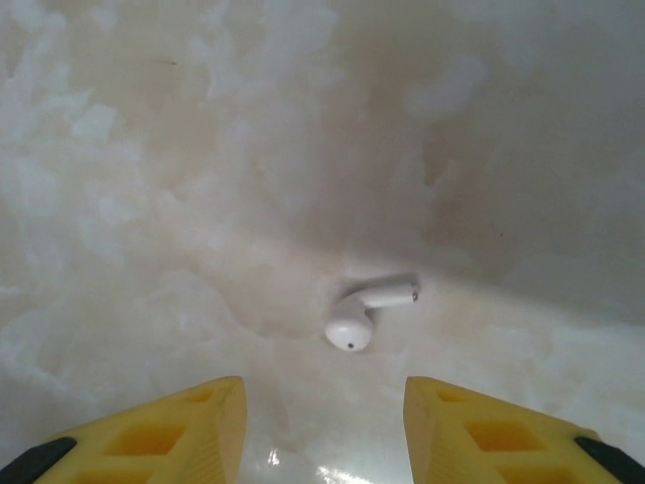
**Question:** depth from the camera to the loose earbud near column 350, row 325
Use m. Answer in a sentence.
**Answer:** The loose earbud near column 350, row 325 is at a depth of 0.129 m.

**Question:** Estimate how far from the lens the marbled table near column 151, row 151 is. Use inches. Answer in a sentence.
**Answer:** The estimated depth of the marbled table near column 151, row 151 from the camera is 6.0 in.

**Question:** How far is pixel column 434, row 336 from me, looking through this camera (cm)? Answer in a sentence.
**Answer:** Along the camera's viewing axis, pixel column 434, row 336 is 13.1 cm out.

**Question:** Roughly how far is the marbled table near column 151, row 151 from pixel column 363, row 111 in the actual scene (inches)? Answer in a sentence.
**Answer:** Measured in 3D, the distance from the marbled table near column 151, row 151 to pixel column 363, row 111 is 3.2 in.

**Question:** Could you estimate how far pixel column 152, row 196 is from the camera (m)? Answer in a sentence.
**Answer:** From where the picture was taken, pixel column 152, row 196 is about 0.153 m away.

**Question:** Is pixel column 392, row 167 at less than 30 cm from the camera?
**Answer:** yes

